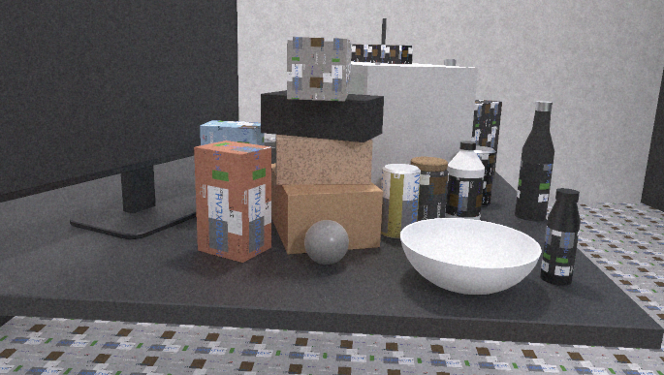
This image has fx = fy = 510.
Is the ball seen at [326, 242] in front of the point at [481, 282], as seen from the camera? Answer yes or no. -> no
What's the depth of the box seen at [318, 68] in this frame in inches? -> about 30 inches
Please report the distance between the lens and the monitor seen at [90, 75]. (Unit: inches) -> about 32 inches
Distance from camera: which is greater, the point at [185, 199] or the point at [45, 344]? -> the point at [45, 344]
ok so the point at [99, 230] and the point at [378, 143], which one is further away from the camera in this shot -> the point at [378, 143]
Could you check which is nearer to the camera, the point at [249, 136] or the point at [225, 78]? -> the point at [249, 136]
